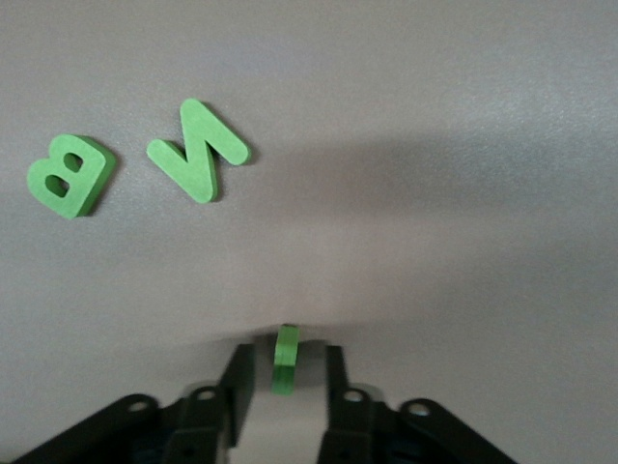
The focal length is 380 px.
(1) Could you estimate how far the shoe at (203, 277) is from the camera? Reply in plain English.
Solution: I can't answer that: there isn't a shoe in the photo.
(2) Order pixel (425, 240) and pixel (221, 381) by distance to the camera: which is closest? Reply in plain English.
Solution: Of pixel (425, 240) and pixel (221, 381), the one in front from the camera's view is pixel (221, 381).
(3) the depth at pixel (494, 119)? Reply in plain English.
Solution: The distance between the lens and pixel (494, 119) is 14.6 centimetres.
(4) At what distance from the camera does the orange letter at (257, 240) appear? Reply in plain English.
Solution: There isn't an orange letter in this view.
